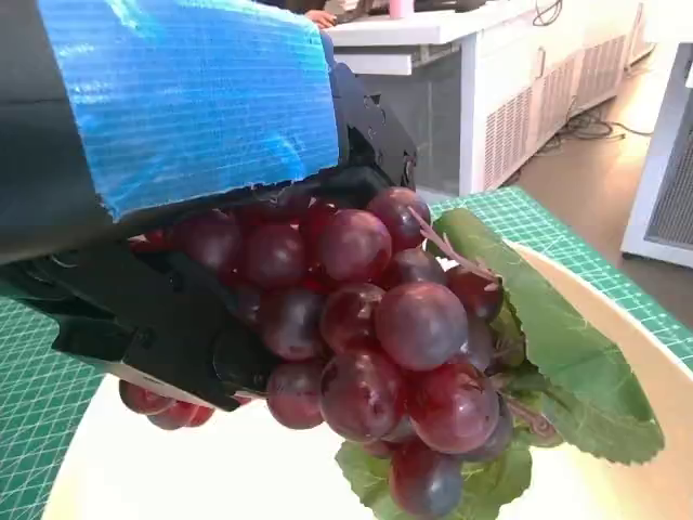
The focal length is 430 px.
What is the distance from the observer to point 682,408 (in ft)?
0.521

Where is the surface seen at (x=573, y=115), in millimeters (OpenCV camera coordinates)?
(1348, -869, 2486)

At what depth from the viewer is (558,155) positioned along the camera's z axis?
2.263 meters

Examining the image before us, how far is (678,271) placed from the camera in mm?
1416

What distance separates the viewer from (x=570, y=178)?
2017 mm

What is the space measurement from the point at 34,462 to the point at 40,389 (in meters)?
0.066

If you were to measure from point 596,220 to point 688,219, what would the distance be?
365 millimetres

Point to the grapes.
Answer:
(368, 336)

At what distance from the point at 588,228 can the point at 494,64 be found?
2.381 feet

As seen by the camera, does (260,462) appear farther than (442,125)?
No

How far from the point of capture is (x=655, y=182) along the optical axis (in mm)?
1311

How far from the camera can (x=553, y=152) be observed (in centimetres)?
230.0

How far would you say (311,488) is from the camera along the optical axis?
0.203 metres

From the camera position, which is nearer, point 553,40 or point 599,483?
point 599,483

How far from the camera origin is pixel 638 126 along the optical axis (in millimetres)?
2447

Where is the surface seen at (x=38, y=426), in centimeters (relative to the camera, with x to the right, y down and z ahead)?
(-19.5, 10.4, 26.8)

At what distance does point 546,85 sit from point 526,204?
6.414ft

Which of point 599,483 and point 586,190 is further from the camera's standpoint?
point 586,190
